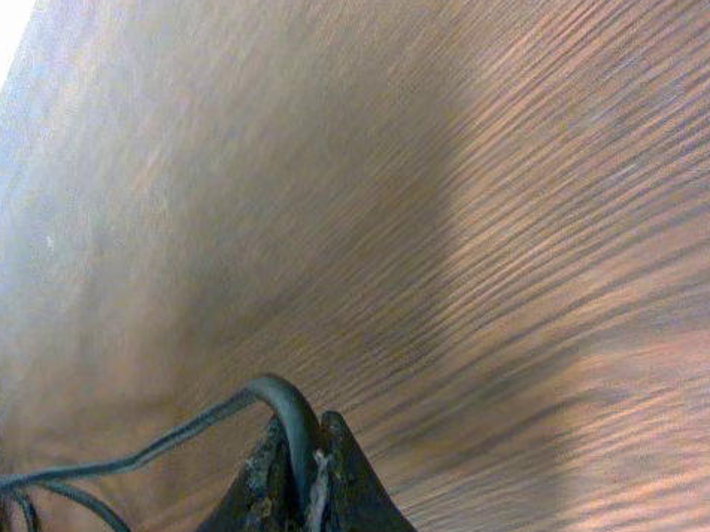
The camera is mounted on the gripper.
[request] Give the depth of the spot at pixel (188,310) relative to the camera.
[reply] about 0.21 m
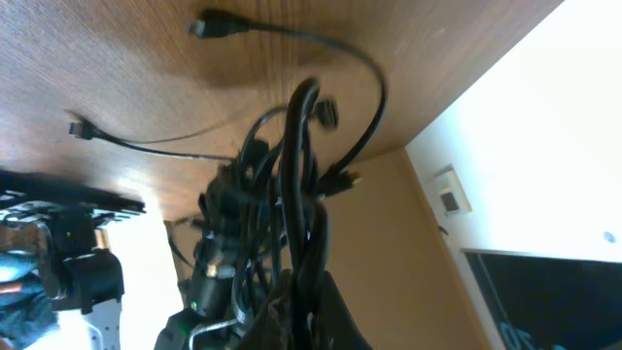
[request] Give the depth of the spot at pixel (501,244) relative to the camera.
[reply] about 0.75 m
